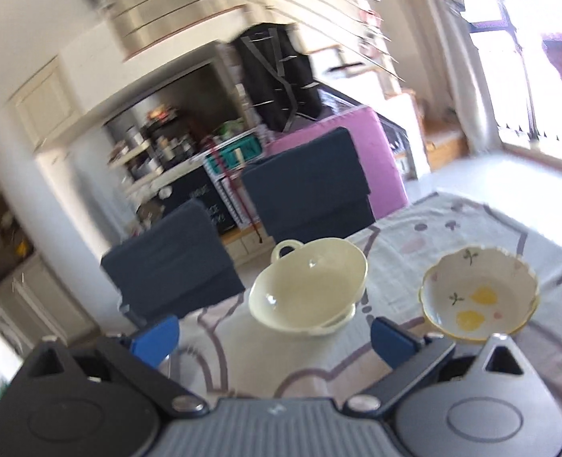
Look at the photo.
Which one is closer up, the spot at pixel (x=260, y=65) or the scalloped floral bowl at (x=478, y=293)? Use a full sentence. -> Checking the spot at pixel (x=260, y=65) against the scalloped floral bowl at (x=478, y=293), the one with less depth is the scalloped floral bowl at (x=478, y=293).
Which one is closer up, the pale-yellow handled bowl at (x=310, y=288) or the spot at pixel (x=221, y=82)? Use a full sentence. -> Checking the pale-yellow handled bowl at (x=310, y=288) against the spot at pixel (x=221, y=82), the one with less depth is the pale-yellow handled bowl at (x=310, y=288).
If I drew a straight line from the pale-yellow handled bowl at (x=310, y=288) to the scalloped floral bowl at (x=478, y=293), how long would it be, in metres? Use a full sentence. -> distance from the pale-yellow handled bowl at (x=310, y=288) to the scalloped floral bowl at (x=478, y=293) is roughly 0.243 m
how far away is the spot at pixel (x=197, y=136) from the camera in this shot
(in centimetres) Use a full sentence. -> The spot at pixel (x=197, y=136) has a depth from the camera of 196.7 cm.
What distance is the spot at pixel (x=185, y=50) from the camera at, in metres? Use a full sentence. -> From the lens, the spot at pixel (x=185, y=50) is about 1.512 m away.
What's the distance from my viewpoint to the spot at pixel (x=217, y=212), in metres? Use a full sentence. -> Relative to the camera, the spot at pixel (x=217, y=212) sits at a depth of 2.048 m.
